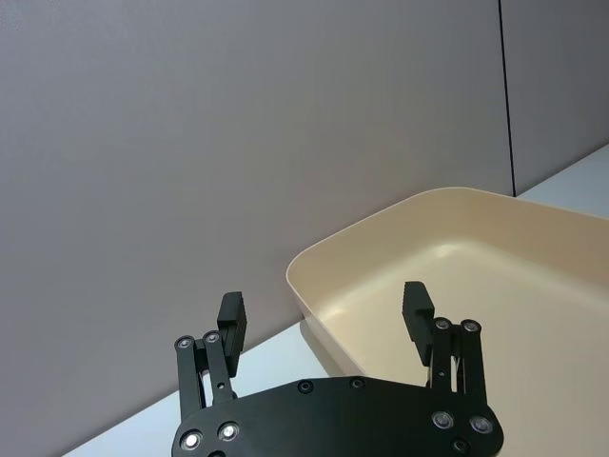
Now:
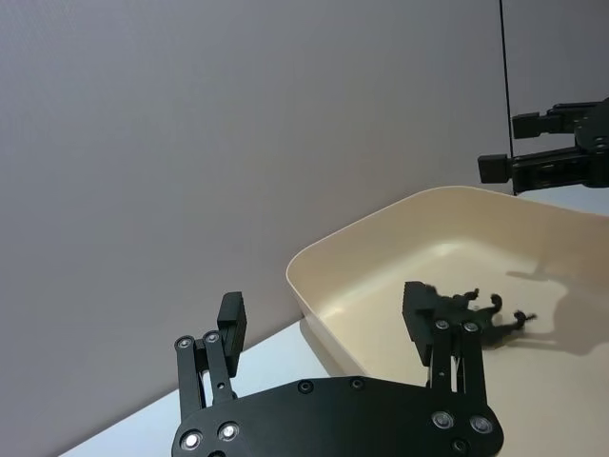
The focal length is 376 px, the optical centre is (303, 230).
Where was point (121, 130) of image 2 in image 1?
[122, 132]
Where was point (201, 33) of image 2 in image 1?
[201, 36]
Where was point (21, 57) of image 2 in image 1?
[24, 60]
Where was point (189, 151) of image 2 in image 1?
[190, 153]
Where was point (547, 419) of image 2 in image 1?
[546, 418]
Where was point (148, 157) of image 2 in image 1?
[149, 159]
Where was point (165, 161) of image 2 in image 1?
[165, 162]
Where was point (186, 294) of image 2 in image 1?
[186, 295]
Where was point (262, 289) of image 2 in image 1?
[262, 290]
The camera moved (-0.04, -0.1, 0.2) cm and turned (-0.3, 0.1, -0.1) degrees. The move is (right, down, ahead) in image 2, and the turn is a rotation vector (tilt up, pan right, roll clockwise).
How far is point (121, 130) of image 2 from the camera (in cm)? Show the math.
Same point in image 1: (122, 132)
Lens distortion: small
With the camera's turn undone = (122, 132) rotated by (0.3, -0.1, 0.1) degrees = (121, 129)
Disparity in y = 129 − 130 = -1 px, too small to triangulate
Depth ≈ 30.1 cm
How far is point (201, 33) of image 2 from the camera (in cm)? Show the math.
Same point in image 1: (201, 36)
Lens distortion: small
With the camera's turn undone = (201, 36) rotated by (0.3, -0.1, 0.1) degrees = (200, 33)
Disparity in x = 200 − 201 = -1 px, too small to triangulate
Depth ≈ 30.7 cm
